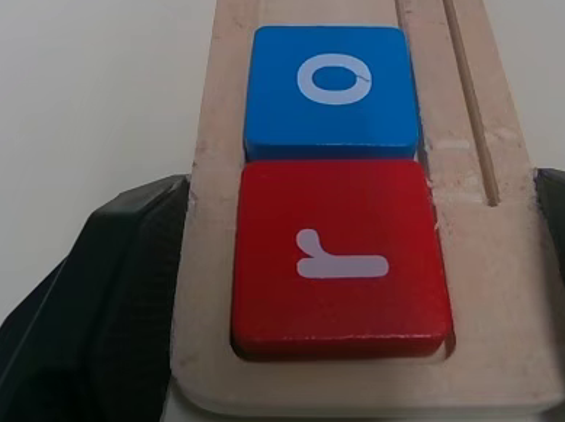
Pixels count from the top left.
Query: Any idea how wide the red tile at column 369, row 296 is, in cm?
Result: approximately 3 centimeters
Query: For this image, determine the depth of the red tile at column 369, row 296. Report lengths in cm.
Result: approximately 8 centimeters
